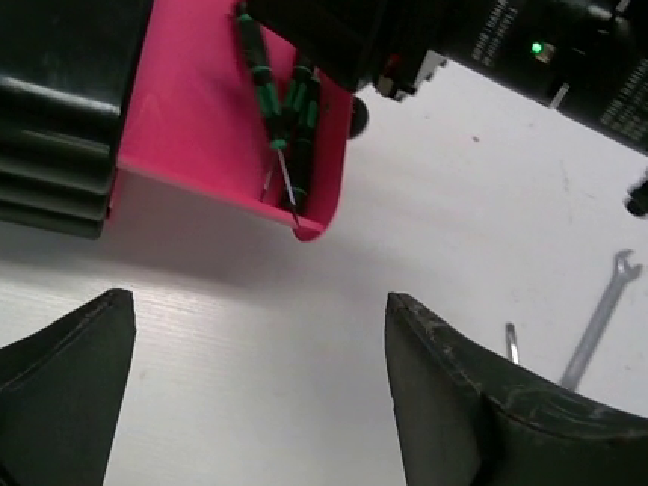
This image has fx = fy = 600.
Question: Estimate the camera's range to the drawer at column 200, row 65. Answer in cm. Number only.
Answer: 34.6

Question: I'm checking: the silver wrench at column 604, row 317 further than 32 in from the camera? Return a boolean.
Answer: False

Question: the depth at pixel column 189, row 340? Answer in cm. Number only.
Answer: 43.5

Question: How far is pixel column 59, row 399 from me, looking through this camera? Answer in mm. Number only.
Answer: 98

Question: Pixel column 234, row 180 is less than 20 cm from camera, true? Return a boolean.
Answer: False

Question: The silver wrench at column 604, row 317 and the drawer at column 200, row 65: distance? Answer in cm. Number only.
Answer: 46.3

